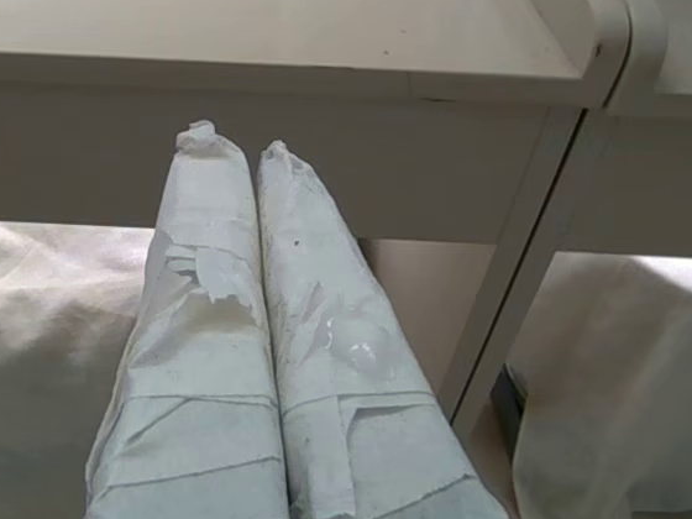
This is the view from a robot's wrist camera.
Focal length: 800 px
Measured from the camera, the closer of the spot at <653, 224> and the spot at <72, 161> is the spot at <72, 161>.
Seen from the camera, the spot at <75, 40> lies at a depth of 32.9 cm.
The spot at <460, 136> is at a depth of 38.3 cm.
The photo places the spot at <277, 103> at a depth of 35.4 cm.
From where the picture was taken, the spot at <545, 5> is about 39.5 cm away.
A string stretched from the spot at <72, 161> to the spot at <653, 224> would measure 29.3 cm.
